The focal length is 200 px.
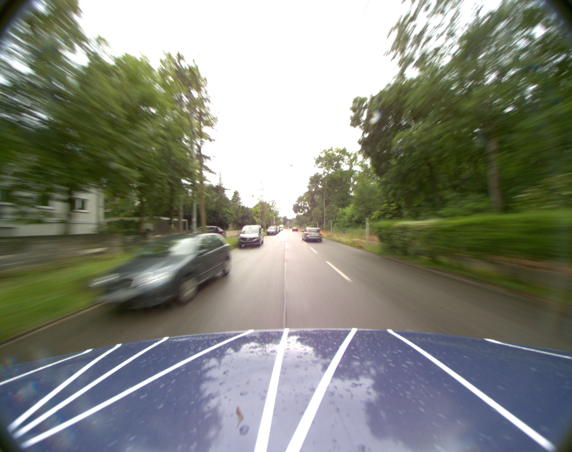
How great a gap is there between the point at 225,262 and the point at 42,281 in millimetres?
4214

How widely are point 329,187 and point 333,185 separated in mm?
6340

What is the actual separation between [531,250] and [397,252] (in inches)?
250

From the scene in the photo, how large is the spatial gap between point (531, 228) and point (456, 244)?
1.88 meters

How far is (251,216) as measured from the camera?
1411 inches

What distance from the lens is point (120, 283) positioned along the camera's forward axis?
359cm

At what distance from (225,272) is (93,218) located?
21389mm

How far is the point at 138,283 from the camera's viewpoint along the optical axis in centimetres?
365

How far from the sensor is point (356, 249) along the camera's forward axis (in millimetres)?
14527

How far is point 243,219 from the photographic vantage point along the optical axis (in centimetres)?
3565

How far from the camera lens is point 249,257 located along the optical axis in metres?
11.1

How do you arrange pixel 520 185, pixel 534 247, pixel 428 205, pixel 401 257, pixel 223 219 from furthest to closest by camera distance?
pixel 223 219
pixel 428 205
pixel 520 185
pixel 401 257
pixel 534 247

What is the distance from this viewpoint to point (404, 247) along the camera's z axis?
8601 mm

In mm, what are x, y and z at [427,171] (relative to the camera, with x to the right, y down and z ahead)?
(13180, -5336, 18913)

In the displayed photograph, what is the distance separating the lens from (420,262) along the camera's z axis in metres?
8.30

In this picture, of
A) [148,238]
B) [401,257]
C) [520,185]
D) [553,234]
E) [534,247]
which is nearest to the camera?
[553,234]

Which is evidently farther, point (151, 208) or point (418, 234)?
point (151, 208)

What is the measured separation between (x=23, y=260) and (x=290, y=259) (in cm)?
931

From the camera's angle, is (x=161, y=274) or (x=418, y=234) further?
(x=418, y=234)

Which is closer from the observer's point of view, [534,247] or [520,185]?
[534,247]

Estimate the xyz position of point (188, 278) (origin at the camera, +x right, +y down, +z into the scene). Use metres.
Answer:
(-2.10, 1.06, 4.27)

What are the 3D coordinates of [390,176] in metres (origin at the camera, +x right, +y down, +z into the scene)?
(8.93, -4.47, 17.33)

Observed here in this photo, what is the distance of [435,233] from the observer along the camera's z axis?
671 centimetres
